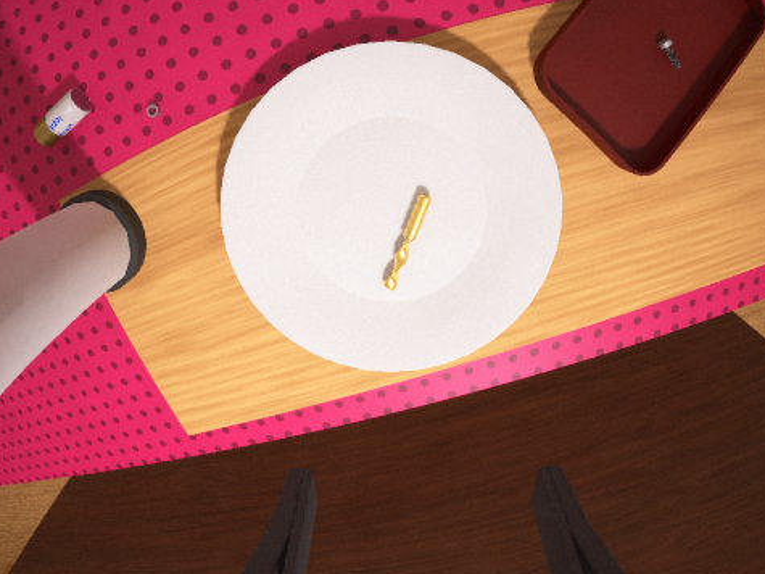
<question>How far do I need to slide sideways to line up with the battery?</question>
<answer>270 mm left</answer>
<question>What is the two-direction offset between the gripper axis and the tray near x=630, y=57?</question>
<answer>173 mm right; 150 mm up</answer>
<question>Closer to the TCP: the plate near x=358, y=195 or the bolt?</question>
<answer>The plate</answer>
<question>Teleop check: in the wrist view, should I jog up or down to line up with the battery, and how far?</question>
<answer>105 mm up</answer>
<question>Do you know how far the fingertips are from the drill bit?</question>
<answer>258 mm</answer>
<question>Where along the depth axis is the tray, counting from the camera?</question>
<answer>298 mm</answer>
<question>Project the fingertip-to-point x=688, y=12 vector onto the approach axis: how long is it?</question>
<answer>265 mm</answer>
